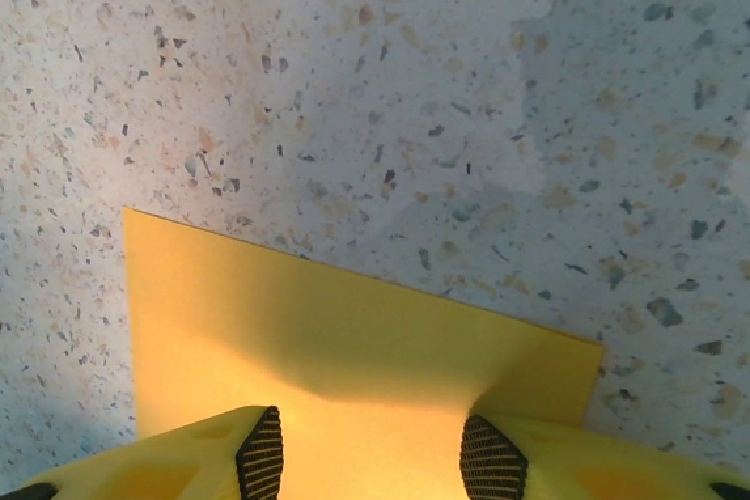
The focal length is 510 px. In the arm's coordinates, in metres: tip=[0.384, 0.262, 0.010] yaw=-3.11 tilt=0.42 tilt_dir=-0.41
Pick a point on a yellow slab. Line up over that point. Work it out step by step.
Yellow slab: at (375, 369)
Spot straight below the gripper: (388, 417)
Offset right in the picture ≈ -0.003 m
Offset up in the picture ≈ 0.010 m
Picture right, in the arm's axes = (cos(yaw), sin(yaw)) = (cos(-3.11), sin(-3.11)) = (-1.000, -0.032)
Picture up, in the arm's axes = (-sin(yaw), cos(yaw)) = (0.032, -1.000)
Move = offset right × picture right + offset up × picture up = -0.003 × (-1.000, -0.032) + 0.010 × (0.032, -1.000) = (0.003, -0.010) m
New position = tip + move = (0.384, 0.262) + (0.003, -0.010) = (0.387, 0.252) m
Distance to move = √(0.003² + (-0.010)²) = 0.010 m
Lined up before the move (within 0.02 m)? 0.010 < 0.02, so yes
